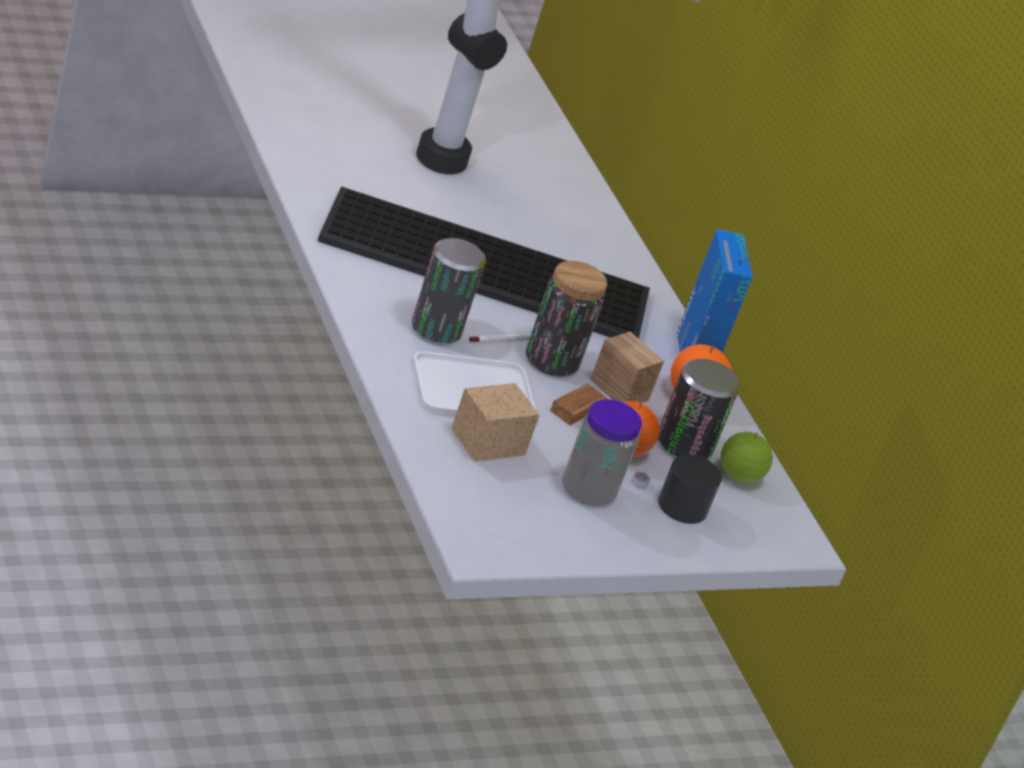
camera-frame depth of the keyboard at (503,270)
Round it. 3.2 meters
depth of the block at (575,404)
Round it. 3.0 meters
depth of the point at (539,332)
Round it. 3.0 meters
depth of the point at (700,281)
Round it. 3.2 meters
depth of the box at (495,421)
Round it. 2.9 meters
